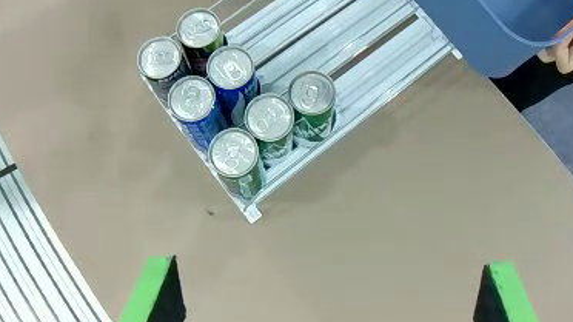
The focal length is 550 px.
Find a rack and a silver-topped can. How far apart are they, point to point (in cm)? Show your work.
Rack: at (336, 16), depth ~ 76.8 cm
Silver-topped can: at (267, 113), depth ~ 57.8 cm
Gap across the image ~ 15.9 cm
Depth gap = 76.8 - 57.8 = 19.0 cm
Distance = sqrt(gap across the image**2 + depth gap**2) = sqrt(15.9**2 + 19.0**2) = 24.8 cm
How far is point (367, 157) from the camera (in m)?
0.71
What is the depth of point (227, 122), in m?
0.66
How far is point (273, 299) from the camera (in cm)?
65.3
